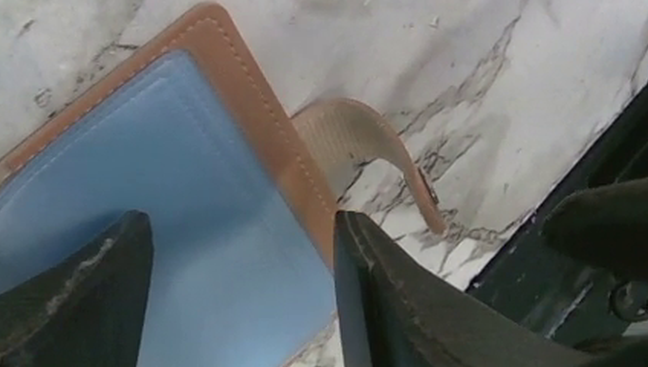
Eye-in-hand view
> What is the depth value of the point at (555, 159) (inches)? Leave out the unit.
10.5
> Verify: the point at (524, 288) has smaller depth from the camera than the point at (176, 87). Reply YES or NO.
NO
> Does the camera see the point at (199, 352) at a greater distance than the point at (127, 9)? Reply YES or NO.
YES
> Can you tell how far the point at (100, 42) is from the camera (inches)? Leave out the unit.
5.3
